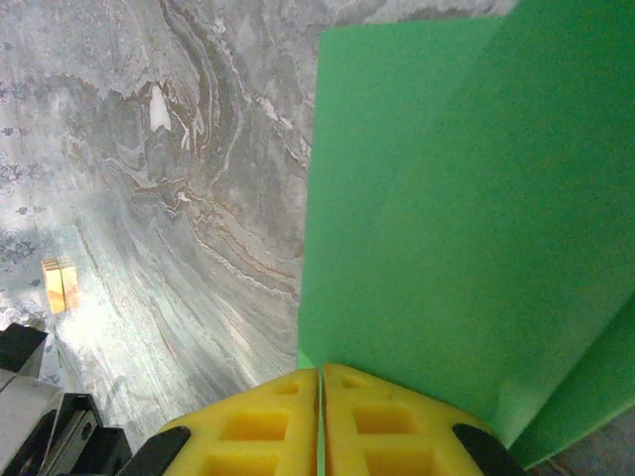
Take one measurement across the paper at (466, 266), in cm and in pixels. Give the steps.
True size ≈ 6.3 cm
Edges: (466, 21), (466, 410)
Apparent size = 410 - 21 = 389 px
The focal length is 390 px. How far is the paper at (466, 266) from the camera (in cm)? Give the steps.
Depth = focal length × true size / apparent size = 390 × 6.3 / 389 = 6.3 cm
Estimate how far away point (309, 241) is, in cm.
9.5
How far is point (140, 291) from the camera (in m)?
0.217
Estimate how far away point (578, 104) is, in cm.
4.8
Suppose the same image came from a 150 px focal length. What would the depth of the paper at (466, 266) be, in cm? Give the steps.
Depth = focal length × true size / apparent size = 150 × 6.3 / 389 = 2.4 cm
